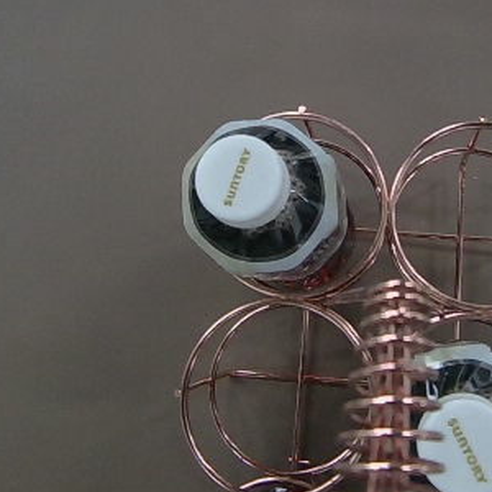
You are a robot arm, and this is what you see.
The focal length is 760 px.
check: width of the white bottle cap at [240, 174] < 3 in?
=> Yes.
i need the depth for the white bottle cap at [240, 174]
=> 10.3 in from the camera.
